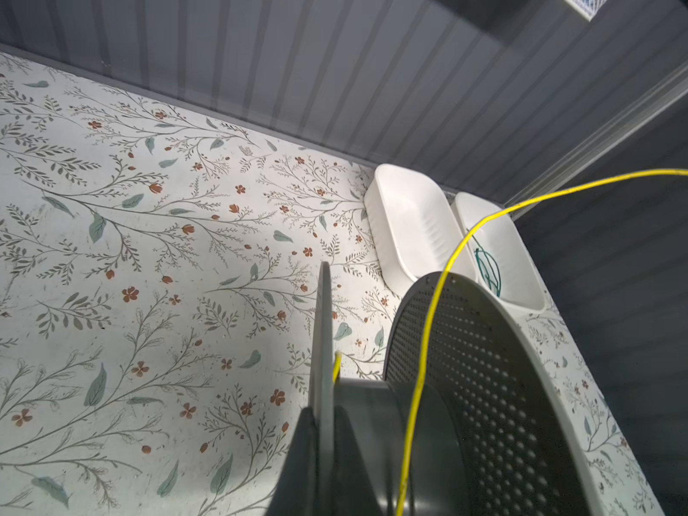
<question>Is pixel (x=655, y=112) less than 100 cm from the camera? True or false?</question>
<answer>True.</answer>
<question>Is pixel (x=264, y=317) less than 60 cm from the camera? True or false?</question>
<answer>True.</answer>
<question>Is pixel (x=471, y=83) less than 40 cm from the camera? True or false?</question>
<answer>False.</answer>
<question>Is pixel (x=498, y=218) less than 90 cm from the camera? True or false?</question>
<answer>True.</answer>
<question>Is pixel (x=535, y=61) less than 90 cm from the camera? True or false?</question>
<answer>True.</answer>
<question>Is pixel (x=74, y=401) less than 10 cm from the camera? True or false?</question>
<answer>False.</answer>
